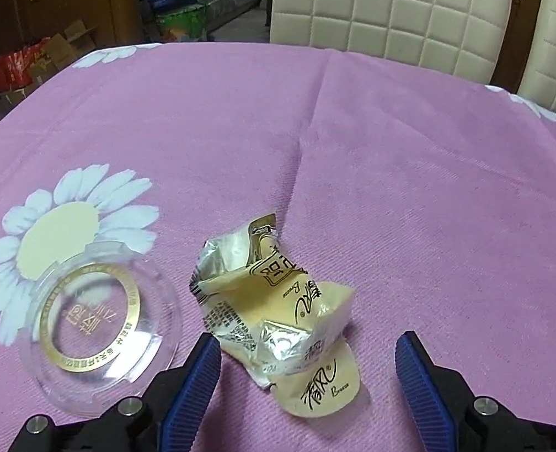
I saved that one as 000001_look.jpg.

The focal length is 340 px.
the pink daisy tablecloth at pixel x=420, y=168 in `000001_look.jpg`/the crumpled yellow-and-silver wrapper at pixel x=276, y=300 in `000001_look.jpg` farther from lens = the pink daisy tablecloth
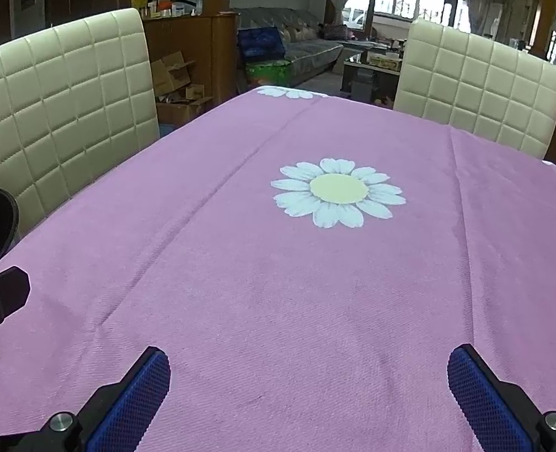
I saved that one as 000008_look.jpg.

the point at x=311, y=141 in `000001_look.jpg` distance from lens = 24 centimeters
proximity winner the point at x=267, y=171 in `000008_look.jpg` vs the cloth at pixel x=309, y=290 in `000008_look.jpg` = the cloth at pixel x=309, y=290 in `000008_look.jpg`
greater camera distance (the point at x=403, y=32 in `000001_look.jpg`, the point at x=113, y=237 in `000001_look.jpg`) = the point at x=403, y=32 in `000001_look.jpg`
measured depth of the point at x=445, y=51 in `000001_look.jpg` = 46 centimeters
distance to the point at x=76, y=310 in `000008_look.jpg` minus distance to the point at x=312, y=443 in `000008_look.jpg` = 6 centimeters
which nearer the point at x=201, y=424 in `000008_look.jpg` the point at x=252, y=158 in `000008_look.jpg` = the point at x=201, y=424 in `000008_look.jpg`
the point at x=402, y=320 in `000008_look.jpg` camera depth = 22 centimeters
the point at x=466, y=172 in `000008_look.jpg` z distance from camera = 41 centimeters
